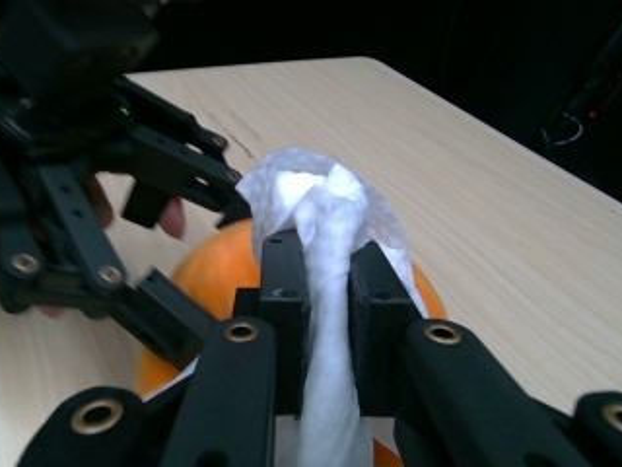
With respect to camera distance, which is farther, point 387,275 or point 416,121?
point 416,121

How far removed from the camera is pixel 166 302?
0.126 meters

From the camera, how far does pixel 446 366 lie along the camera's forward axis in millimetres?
60

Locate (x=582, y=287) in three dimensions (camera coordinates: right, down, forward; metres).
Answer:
(0.212, 0.042, 0.350)

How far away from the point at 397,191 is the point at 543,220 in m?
0.140

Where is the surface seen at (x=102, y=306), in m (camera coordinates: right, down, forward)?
(-0.066, 0.023, 0.127)

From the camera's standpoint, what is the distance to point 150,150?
16.8cm

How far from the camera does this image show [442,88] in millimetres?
1568

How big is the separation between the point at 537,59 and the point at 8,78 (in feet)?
5.345

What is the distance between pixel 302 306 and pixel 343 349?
0.049 feet

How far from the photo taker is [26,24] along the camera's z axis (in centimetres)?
11.9

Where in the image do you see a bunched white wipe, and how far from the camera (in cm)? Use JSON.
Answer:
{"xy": [319, 209], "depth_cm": 10.0}

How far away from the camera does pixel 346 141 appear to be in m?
0.454

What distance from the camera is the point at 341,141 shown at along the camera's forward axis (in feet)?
1.482

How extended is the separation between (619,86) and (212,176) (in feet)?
6.103

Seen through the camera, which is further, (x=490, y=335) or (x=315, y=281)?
(x=490, y=335)

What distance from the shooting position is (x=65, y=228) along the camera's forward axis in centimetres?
12.5

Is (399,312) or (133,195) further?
(133,195)
